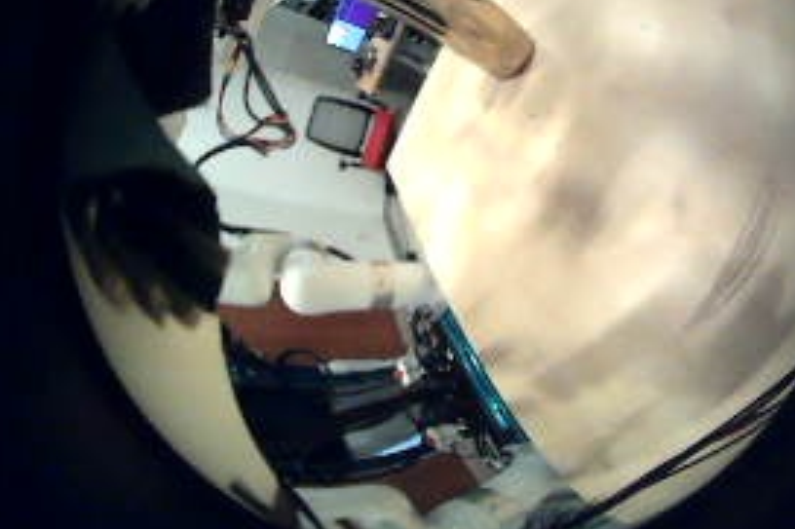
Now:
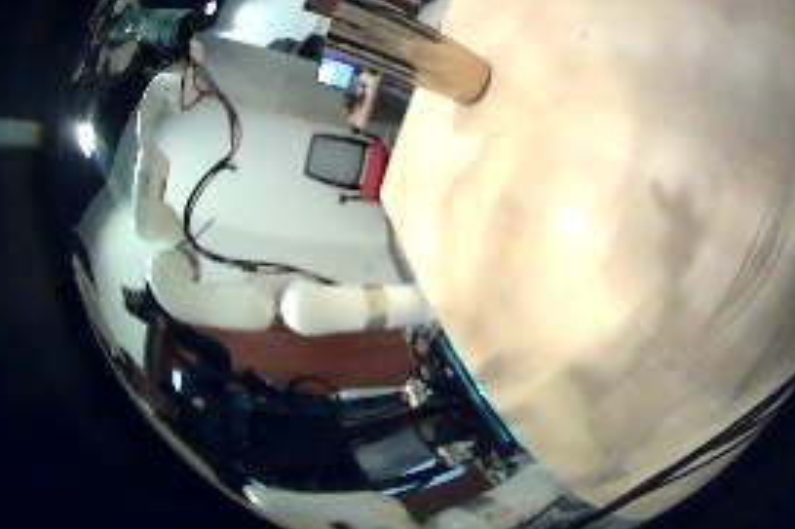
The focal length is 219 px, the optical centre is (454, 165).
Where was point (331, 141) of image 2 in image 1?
[335, 105]
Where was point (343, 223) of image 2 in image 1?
[340, 190]
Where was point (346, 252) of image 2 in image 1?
[341, 220]
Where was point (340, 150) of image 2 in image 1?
[344, 115]
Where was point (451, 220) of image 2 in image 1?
[472, 199]
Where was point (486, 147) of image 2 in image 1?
[522, 126]
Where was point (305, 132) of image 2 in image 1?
[308, 94]
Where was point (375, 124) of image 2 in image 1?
[384, 91]
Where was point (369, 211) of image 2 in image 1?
[369, 180]
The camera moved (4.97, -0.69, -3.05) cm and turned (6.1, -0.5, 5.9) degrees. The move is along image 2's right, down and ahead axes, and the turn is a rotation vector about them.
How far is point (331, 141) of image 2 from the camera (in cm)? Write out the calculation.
Match in image 1: (335, 105)
Lens distortion: too large to triangulate
Depth by eye ≈ 172.4 cm
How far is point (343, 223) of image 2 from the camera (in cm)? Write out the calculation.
Match in image 1: (340, 190)
Lens distortion: too large to triangulate
Depth by eye ≈ 215.2 cm
